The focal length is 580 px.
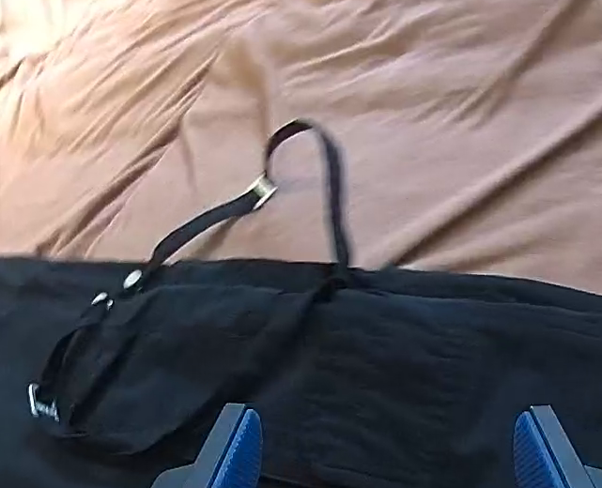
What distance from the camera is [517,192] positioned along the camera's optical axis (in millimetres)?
327

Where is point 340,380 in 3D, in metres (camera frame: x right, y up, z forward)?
(0.019, -0.067, 0.286)

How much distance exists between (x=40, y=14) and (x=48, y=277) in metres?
0.628

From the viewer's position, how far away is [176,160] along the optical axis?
0.479 metres

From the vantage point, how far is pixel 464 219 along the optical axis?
0.331 metres

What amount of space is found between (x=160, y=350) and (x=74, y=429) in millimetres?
75

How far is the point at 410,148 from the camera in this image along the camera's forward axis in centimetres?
38.2

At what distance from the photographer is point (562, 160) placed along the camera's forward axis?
32.7cm

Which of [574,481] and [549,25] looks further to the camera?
[549,25]

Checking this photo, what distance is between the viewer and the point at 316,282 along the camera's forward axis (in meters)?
0.335

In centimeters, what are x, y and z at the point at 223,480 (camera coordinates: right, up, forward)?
(-1.4, -3.9, 9.2)

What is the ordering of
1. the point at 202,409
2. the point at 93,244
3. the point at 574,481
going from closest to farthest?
1. the point at 574,481
2. the point at 202,409
3. the point at 93,244

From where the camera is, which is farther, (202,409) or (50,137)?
(50,137)

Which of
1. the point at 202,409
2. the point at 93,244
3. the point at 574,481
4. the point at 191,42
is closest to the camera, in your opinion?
the point at 574,481

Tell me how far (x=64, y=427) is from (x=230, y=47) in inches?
15.53

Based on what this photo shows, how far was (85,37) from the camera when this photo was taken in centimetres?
77.9

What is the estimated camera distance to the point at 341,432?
267 millimetres

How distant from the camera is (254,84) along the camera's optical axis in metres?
0.500

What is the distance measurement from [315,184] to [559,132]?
16.3 centimetres

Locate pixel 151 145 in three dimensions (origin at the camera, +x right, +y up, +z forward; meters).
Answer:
(-0.134, 0.087, 0.508)

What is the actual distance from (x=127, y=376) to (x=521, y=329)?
0.761ft

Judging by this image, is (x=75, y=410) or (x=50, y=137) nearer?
(x=75, y=410)

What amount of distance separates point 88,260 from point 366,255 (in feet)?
0.755
